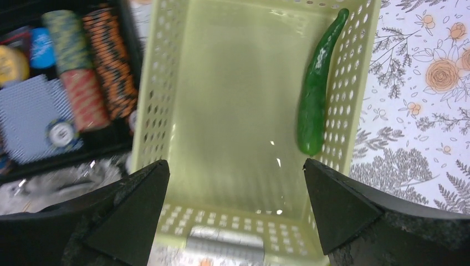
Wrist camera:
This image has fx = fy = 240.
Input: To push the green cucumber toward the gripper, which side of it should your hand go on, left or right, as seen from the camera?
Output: right
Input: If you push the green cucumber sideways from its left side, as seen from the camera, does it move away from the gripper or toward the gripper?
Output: away from the gripper
